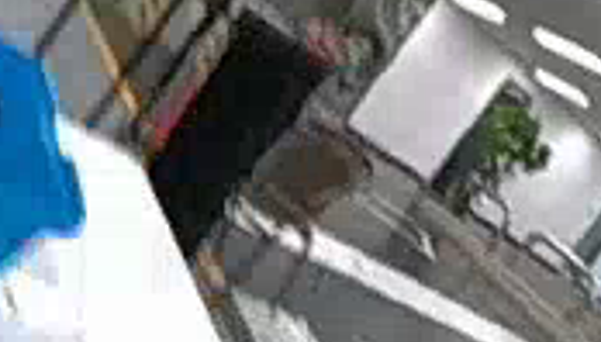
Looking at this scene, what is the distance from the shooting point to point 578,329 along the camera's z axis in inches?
246.36

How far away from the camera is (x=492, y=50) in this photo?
6.636m

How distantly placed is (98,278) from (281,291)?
2.867m

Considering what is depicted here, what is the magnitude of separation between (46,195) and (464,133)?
6.342m

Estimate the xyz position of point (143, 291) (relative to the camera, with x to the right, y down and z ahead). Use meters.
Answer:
(-0.129, 0.101, 0.648)

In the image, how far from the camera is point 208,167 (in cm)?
231.7

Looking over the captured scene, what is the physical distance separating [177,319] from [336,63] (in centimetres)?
157.3

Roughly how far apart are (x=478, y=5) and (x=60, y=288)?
660.6cm

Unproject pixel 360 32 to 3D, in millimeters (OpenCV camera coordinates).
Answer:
(183, -412, 2217)

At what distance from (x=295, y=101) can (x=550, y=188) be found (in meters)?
4.783

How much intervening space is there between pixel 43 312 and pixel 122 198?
11.51 inches

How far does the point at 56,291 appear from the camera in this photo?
0.559m

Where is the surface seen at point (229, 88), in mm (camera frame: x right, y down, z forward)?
(-205, -248, 2270)

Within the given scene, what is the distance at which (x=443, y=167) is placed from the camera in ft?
21.816

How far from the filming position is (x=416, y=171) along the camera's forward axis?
264.09 inches

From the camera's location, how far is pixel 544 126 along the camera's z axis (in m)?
6.502

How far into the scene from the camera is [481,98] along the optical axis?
6.635 metres

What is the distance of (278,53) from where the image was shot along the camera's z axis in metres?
2.202
